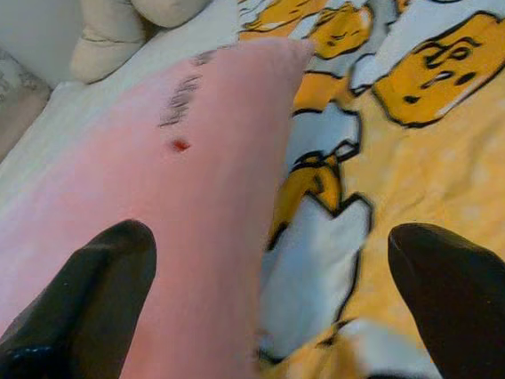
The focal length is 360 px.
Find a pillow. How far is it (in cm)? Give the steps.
Location: (183, 157)
Edges: (17, 200), (265, 238)
Size in pixels = √((265 − 17)² + (238 − 200)²) = 251 px
True size ≈ 15.3 cm
Depth = focal length × true size ÷ size in pixels = 360 × 15.3 ÷ 251 = 21.9 cm
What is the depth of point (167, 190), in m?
0.187
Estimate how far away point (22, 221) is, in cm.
19.8
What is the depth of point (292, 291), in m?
0.222
